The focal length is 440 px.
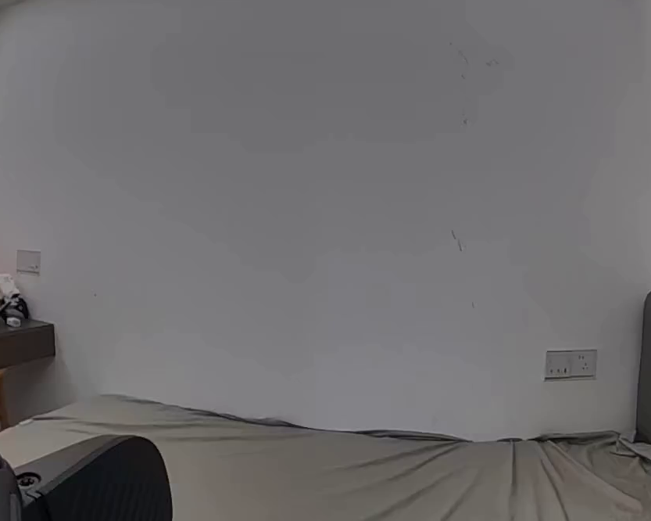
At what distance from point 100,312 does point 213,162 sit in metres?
0.746

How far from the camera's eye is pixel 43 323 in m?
1.664

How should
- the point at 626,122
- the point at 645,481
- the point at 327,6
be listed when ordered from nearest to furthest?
the point at 645,481
the point at 626,122
the point at 327,6

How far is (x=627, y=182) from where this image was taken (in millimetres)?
1210

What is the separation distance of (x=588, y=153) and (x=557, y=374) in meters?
0.739

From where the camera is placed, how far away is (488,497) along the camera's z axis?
0.937m

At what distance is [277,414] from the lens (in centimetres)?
147.2

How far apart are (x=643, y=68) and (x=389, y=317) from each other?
4.159 ft

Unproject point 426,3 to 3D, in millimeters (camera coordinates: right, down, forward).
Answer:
(325, -910, 1369)

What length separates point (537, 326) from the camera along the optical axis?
50.53 inches

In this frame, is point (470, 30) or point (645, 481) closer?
point (645, 481)

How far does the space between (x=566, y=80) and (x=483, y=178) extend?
469mm

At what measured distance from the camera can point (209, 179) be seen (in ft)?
5.028

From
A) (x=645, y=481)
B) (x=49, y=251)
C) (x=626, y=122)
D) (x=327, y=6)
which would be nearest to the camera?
(x=645, y=481)

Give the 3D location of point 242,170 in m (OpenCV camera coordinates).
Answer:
(-0.291, -0.302, 1.505)

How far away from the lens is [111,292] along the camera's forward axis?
5.332 feet

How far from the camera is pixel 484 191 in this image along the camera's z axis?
1.323 metres

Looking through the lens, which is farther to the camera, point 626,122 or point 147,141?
point 147,141

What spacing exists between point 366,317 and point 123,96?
50.71 inches

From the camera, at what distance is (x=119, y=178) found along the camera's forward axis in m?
1.623

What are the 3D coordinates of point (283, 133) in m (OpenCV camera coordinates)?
(-0.152, -0.427, 1.474)

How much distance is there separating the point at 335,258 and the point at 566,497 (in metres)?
0.973
